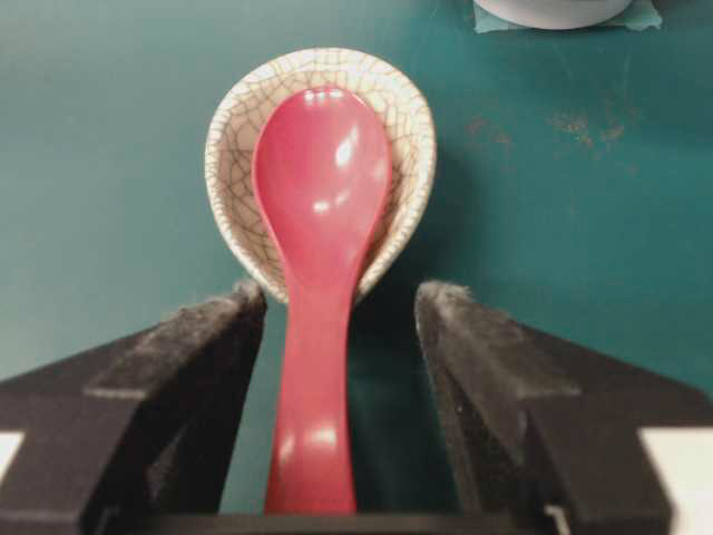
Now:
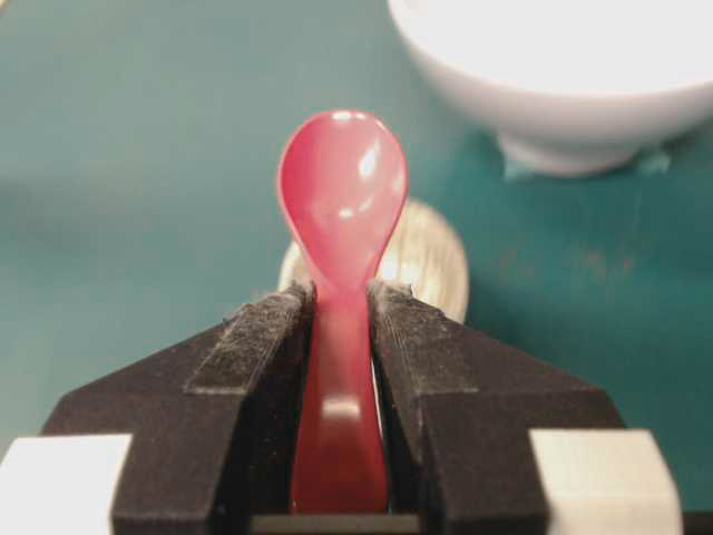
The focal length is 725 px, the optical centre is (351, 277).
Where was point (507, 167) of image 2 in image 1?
[478, 18]
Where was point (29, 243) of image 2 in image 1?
out of view
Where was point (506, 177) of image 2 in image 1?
[477, 28]
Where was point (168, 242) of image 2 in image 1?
[73, 103]
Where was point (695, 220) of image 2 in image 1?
[693, 83]
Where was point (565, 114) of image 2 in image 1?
out of view
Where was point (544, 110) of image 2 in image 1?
out of view
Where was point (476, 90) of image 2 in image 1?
out of view
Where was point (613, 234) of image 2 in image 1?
[599, 99]
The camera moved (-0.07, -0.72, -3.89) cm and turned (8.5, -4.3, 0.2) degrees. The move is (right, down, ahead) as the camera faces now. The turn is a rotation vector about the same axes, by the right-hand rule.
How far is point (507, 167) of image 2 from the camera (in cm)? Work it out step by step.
Same point in image 1: (478, 18)
Lens distortion: small
Corrected for the turn = (478, 18) rotated by (-8.5, 4.3, -0.2) degrees = (528, 130)
Parallax in y = 130 - 167 = -37 px
Pixels from centre = 130 - 277 = -147 px
Depth = (focal length × move down - pixels from centre × move ahead) / parallax = (725 × (-0.72) - (-147) × (-3.89)) / (-37) = (-522 - 571.83) / (-37) = -1093.83 / (-37) = 29.6 cm
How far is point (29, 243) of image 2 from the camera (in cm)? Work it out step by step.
Same point in image 1: out of view, so can't triangulate
Depth ≈ 31.0 cm
